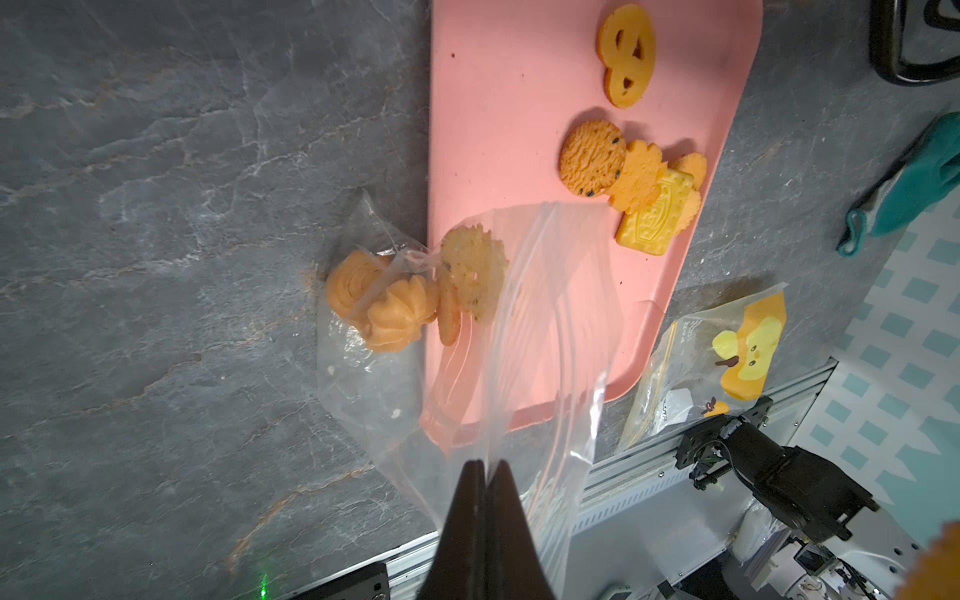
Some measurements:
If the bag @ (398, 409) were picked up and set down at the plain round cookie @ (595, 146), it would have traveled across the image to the right.
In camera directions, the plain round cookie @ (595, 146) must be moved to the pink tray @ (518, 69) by 0.049 m left, 0.028 m up and 0.026 m back.
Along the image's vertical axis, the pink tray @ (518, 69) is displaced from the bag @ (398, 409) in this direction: up.
